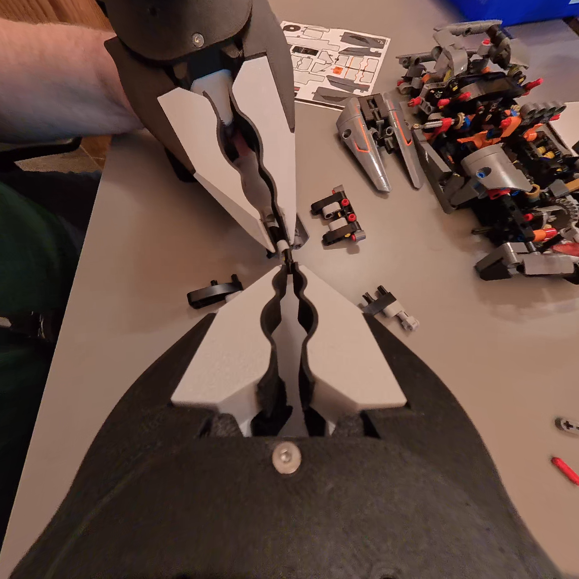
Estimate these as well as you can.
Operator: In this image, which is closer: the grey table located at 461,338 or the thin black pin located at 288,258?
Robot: The thin black pin
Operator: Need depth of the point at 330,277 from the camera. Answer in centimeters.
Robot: 19.5cm
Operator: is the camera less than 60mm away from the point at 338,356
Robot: Nope
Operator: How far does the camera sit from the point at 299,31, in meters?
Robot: 0.329m
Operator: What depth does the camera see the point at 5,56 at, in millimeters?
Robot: 193mm
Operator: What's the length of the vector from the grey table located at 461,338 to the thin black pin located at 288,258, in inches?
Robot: 5.5in
